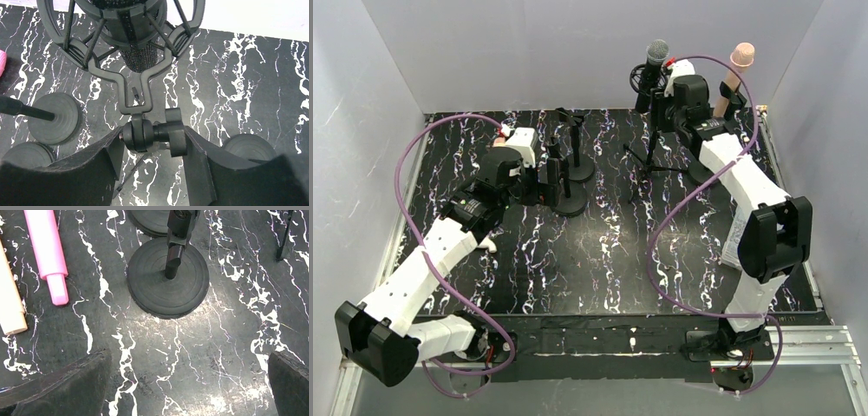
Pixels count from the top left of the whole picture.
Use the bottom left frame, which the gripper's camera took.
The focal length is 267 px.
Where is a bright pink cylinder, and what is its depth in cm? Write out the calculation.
Position in the image: (42, 231)
Edges: (31, 241), (58, 234)
Apparent size = sqrt((58 - 31)^2 + (241 - 234)^2) = 28 px
True size ≈ 3.3 cm
Depth = focal length * true size / apparent size = 267 * 3.3 / 28 = 31.5 cm
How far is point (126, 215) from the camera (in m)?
0.380
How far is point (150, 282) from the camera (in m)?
0.357
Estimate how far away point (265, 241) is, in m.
0.418
